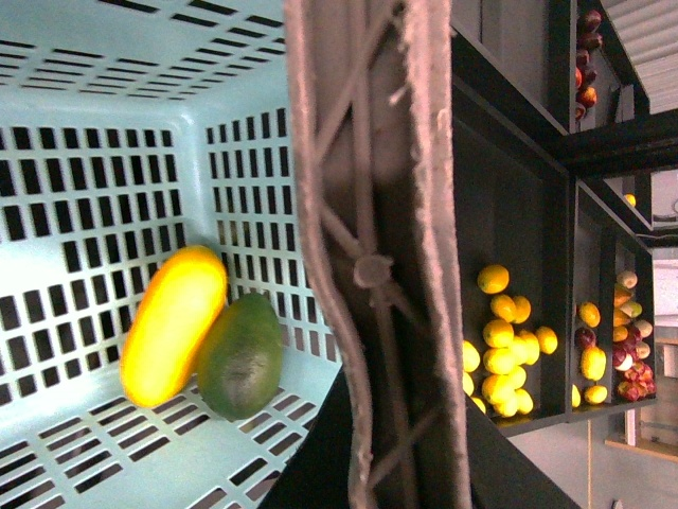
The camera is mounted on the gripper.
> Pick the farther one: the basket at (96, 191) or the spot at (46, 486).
It's the basket at (96, 191).
